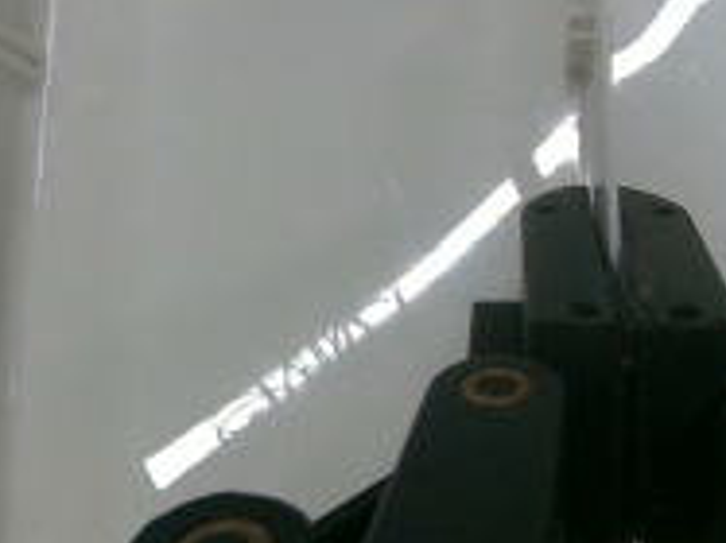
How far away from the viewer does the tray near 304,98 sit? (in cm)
Roughly 18.2 cm.

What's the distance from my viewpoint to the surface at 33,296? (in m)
Roughly 0.194 m.

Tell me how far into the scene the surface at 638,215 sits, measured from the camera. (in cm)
Roughly 11.8 cm.

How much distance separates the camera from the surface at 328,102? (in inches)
Roughly 7.1 in.

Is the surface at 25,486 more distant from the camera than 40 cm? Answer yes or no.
No.

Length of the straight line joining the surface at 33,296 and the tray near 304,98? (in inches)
Roughly 2.8 in.

